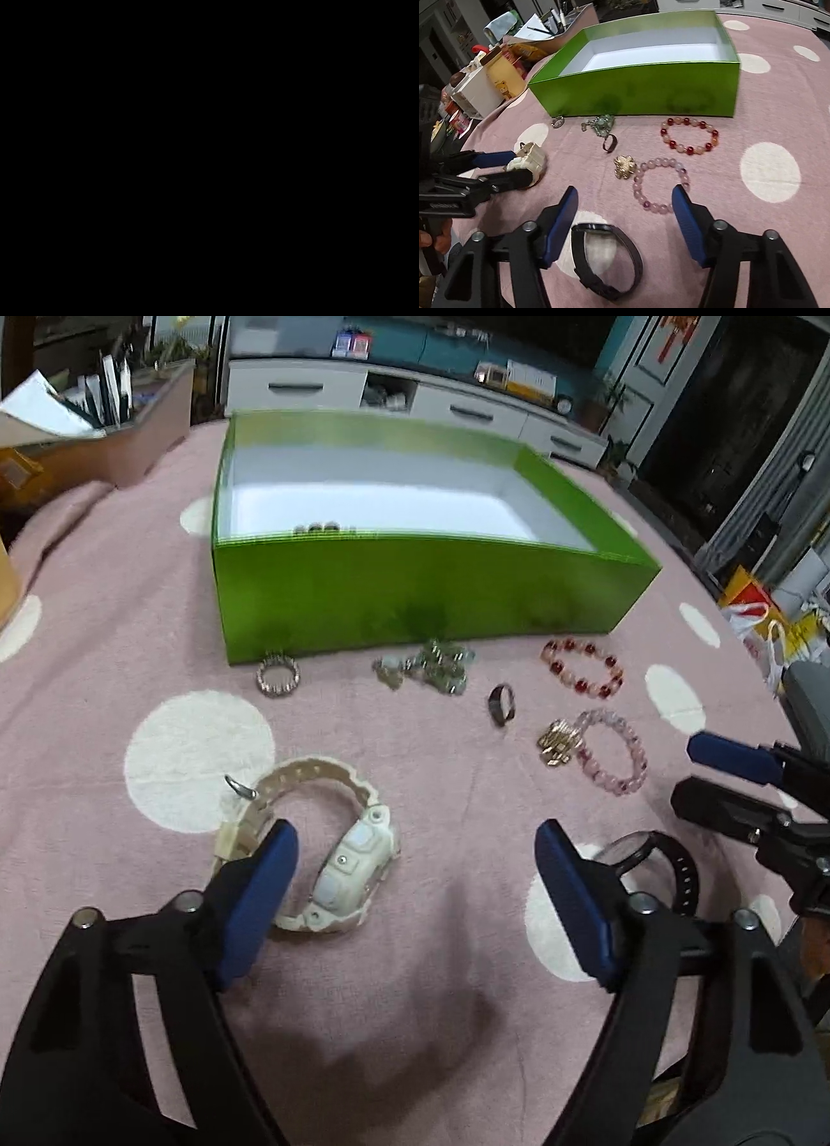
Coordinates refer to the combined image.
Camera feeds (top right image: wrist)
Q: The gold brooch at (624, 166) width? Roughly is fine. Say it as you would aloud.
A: Two centimetres.
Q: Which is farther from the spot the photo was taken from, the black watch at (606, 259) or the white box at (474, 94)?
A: The white box.
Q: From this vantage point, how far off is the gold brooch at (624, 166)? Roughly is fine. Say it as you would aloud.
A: Nineteen centimetres.
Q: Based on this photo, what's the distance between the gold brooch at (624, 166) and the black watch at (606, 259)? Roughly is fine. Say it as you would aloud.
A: Nine centimetres.
